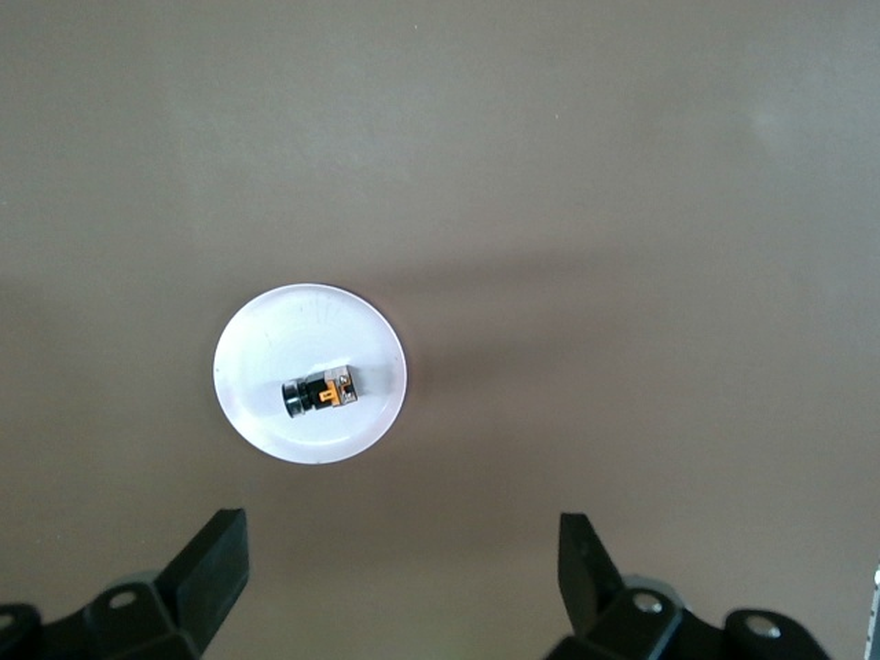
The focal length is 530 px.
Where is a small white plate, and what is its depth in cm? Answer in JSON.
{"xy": [297, 330], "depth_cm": 52.3}
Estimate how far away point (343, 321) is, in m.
0.525
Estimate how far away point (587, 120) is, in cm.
50.2
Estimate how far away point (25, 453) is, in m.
0.529
